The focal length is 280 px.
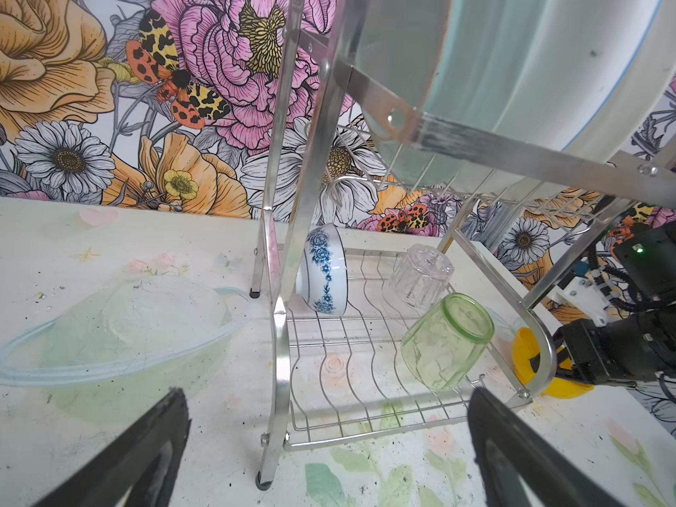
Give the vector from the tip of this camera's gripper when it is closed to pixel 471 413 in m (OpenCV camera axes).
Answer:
(0.049, 0.003, 0.004)

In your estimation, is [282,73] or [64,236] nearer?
[282,73]

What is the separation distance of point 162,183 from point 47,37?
22.7 cm

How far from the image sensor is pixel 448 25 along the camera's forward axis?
132 millimetres

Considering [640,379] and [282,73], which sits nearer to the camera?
[282,73]

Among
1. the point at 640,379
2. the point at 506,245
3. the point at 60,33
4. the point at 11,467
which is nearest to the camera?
the point at 11,467

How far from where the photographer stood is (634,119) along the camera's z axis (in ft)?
0.52

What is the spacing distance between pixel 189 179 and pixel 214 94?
0.16 m

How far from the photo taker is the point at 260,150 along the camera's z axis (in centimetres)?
53.7

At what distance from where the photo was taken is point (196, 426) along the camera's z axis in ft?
0.97

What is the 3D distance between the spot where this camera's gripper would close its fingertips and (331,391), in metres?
0.30

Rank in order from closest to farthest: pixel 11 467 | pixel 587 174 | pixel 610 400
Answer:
pixel 587 174 → pixel 11 467 → pixel 610 400

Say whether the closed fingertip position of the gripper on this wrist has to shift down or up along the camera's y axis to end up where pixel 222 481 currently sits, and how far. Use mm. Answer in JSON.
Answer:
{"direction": "down", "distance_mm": 152}

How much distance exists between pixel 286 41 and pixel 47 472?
0.41 m

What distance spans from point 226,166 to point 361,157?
278 millimetres

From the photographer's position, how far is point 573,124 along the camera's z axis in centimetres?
14.7

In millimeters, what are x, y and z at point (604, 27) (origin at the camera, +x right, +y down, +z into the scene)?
(116, -93, 125)

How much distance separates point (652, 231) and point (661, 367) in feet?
0.44

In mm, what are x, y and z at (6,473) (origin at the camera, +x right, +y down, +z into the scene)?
(-271, 168, 229)

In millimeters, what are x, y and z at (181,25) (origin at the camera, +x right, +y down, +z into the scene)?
(-229, -310, 398)

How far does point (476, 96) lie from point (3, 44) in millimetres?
589

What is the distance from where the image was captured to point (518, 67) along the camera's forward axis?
0.13m

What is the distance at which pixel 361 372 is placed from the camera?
1.323ft

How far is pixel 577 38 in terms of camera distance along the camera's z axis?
4.99 inches

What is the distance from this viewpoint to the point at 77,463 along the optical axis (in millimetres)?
247

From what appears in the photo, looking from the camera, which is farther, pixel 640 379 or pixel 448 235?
pixel 448 235

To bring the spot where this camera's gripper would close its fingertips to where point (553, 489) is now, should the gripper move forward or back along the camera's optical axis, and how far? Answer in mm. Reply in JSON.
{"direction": "back", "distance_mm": 29}
